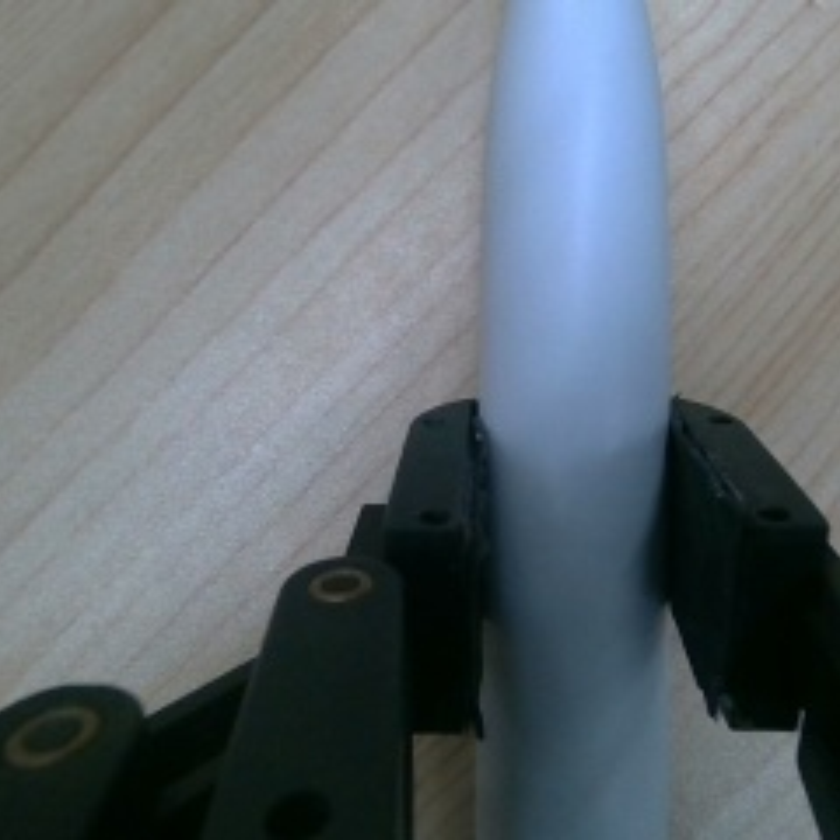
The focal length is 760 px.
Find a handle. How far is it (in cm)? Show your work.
Position in the image: (575, 264)
Opposite edges: (481, 420), (666, 420)
Span in pixels = 666 − 481 = 185 px
Real span ≈ 2.2 cm
Depth = focal length × real span / span in pixels = 760 × 2.2 / 185 = 9.0 cm
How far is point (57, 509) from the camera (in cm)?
11.1
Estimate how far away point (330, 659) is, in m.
0.062
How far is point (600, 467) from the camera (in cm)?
8.5
